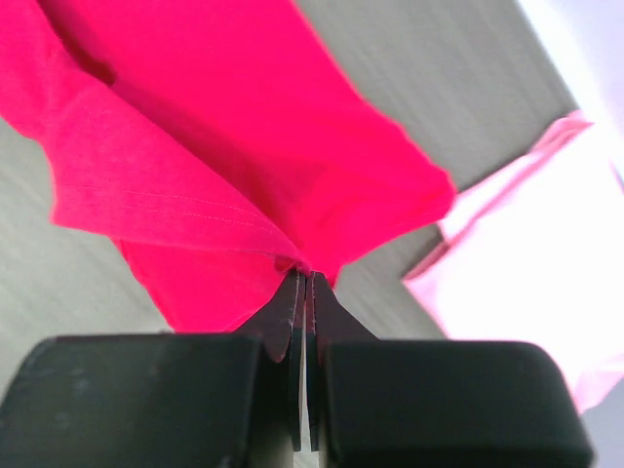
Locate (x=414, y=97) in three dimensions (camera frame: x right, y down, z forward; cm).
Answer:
(8.8, -11.8, 33.1)

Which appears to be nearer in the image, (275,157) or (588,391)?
(275,157)

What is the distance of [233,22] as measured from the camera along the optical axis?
0.925 feet

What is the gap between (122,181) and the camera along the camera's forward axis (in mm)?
235

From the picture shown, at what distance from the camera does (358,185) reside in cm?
30.8

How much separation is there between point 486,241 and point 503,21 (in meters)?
0.201

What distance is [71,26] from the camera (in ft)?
0.853

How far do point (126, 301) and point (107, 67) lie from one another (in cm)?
17.3

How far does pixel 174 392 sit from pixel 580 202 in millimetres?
402

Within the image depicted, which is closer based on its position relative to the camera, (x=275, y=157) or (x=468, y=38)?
(x=275, y=157)

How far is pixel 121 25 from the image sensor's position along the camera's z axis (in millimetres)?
266

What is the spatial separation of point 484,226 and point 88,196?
1.002 feet

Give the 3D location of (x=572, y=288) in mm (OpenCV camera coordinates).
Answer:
(242, 51, 352)

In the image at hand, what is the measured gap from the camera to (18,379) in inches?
1.30

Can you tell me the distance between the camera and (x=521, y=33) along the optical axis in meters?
0.349

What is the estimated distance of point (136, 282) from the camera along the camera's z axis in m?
0.295

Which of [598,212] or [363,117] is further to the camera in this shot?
[598,212]

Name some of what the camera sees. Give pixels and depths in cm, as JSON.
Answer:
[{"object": "light pink t-shirt", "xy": [526, 283], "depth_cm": 34.2}]
